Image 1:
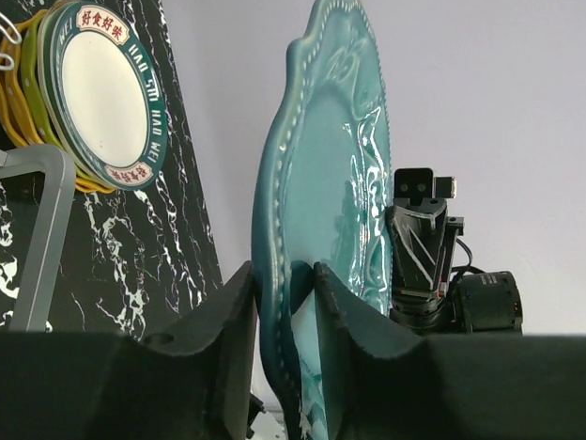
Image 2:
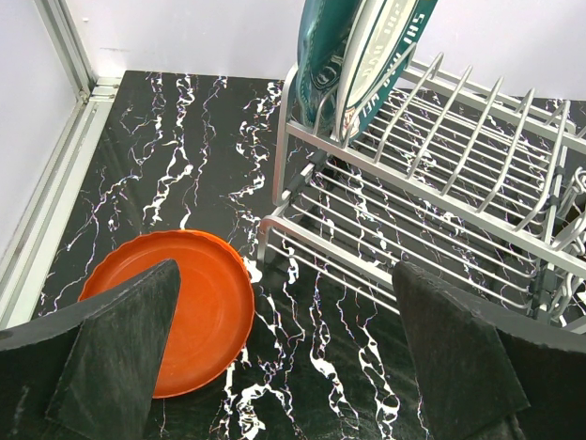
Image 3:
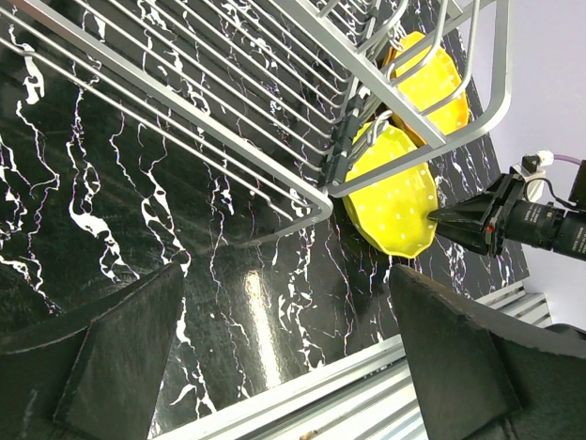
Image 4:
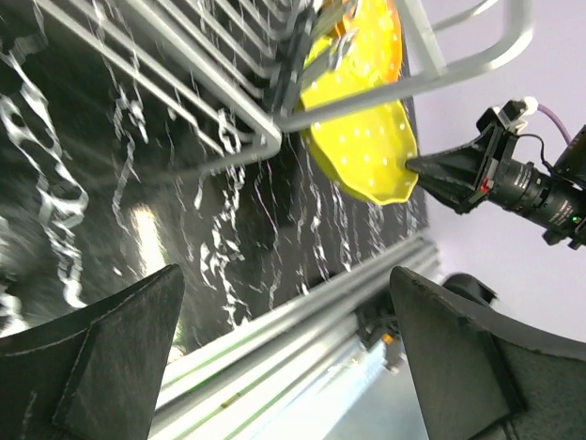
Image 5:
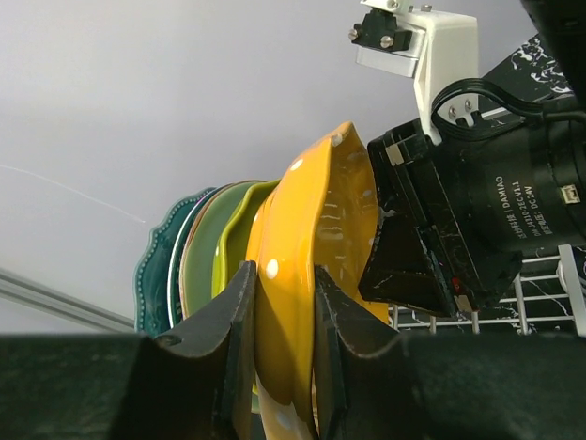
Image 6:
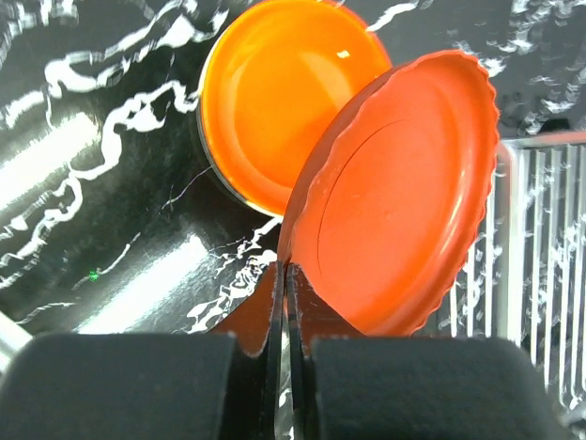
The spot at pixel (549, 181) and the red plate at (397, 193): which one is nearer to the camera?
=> The red plate at (397, 193)
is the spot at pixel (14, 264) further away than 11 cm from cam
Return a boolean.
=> True
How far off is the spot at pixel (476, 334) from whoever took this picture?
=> 40.0 cm
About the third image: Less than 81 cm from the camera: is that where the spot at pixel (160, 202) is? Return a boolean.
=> True
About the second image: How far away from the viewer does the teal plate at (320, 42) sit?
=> 23.4 cm
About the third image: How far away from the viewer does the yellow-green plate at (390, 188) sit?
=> 52.0 cm
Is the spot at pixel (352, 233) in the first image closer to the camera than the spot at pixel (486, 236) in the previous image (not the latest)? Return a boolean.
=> False
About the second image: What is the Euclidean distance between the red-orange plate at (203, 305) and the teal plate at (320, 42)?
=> 29.3 cm
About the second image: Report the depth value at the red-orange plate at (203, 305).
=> 40.4 cm
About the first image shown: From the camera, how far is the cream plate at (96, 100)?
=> 40.3 cm
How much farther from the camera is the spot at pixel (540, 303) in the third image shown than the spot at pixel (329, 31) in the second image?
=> 52.0 cm
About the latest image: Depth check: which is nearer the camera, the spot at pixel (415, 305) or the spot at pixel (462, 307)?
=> The spot at pixel (415, 305)
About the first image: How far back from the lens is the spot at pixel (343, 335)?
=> 7.5 cm
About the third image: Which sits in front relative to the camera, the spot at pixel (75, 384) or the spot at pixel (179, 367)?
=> The spot at pixel (75, 384)
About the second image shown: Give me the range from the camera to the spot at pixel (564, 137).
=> 33.9 cm
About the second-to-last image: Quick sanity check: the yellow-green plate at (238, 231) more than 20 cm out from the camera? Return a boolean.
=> True
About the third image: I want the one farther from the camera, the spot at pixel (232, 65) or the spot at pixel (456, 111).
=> The spot at pixel (456, 111)
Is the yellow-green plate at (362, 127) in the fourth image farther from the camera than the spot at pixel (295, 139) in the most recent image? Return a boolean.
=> True
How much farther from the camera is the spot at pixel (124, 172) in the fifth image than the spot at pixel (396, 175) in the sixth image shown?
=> 37.3 cm
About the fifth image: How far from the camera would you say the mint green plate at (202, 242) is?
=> 26.3 cm
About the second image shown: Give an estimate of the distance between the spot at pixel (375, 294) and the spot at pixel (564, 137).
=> 25.4 cm
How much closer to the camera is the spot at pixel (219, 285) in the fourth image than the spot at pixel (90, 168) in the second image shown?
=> 19.8 cm
